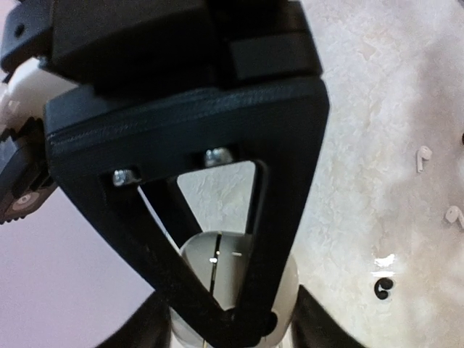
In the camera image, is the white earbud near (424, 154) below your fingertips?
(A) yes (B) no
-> (B) no
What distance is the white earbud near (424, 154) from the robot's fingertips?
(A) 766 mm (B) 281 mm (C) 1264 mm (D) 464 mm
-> (B) 281 mm
